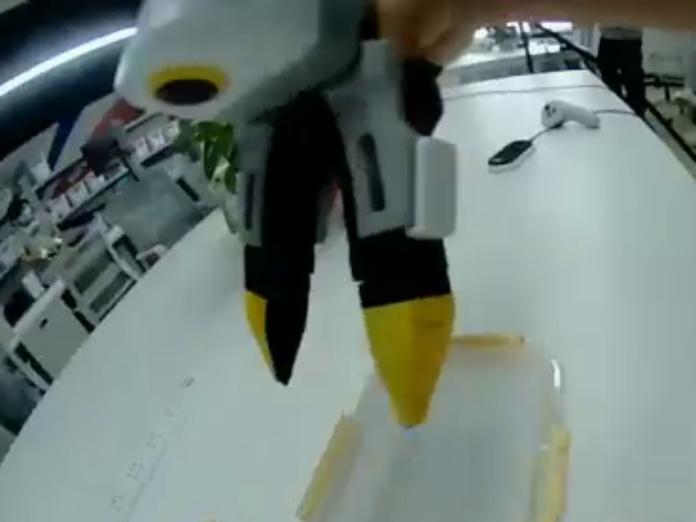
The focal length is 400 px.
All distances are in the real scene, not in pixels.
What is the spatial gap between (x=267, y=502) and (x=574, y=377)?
24.4 centimetres

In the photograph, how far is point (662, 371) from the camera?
0.669 feet

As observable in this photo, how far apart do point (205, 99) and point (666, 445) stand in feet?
0.948

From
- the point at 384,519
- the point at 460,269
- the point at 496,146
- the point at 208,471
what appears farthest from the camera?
the point at 496,146

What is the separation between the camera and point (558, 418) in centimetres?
21.5

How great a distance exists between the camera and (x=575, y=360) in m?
0.249

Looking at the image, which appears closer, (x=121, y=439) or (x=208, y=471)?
(x=208, y=471)

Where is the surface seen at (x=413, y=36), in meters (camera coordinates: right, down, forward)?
(0.020, -0.085, 0.131)

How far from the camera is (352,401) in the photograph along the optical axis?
12.08 inches

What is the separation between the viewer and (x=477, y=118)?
98.1 cm

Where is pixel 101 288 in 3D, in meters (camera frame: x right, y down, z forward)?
(-1.911, 0.097, 2.653)

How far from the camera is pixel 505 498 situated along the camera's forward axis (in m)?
0.187

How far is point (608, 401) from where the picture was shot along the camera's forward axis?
0.684 ft

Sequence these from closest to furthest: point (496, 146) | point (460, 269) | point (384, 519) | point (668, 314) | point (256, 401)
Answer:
point (384, 519), point (668, 314), point (256, 401), point (460, 269), point (496, 146)

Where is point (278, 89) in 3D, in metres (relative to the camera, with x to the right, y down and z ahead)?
(-0.026, -0.061, 0.130)

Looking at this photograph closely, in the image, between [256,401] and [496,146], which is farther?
[496,146]

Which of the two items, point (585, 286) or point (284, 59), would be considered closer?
point (284, 59)

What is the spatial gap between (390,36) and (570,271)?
11.72 inches

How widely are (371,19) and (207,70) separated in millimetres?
59

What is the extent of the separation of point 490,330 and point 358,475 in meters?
0.161

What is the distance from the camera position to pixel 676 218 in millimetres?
337

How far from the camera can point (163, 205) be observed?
2490 mm

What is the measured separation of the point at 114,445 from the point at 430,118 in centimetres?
50.3
